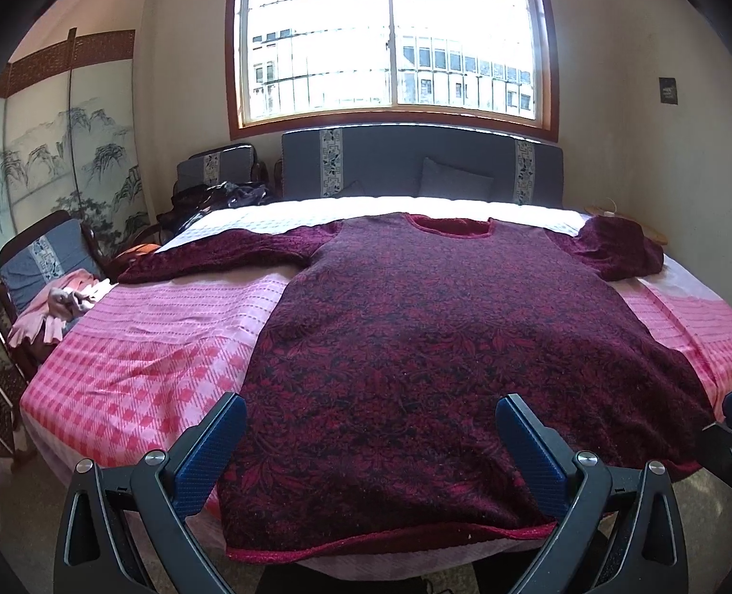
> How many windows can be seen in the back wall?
There is one window.
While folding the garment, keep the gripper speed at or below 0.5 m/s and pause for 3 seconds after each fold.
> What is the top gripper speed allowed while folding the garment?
The top gripper speed allowed is 0.5 m/s.
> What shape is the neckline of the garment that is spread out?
The neckline is round.
> Is the spot at pixel (579, 126) nearer the camera than the dark red patterned knit sweater at (445, 349) is? Yes or no?
No.
> How far off is the spot at pixel (121, 349) from whoever took this picture?
~10.2 inches.
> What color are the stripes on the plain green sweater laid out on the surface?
The sweater isn't plain green with stripes; it is dark red and black with a leafy floral pattern.
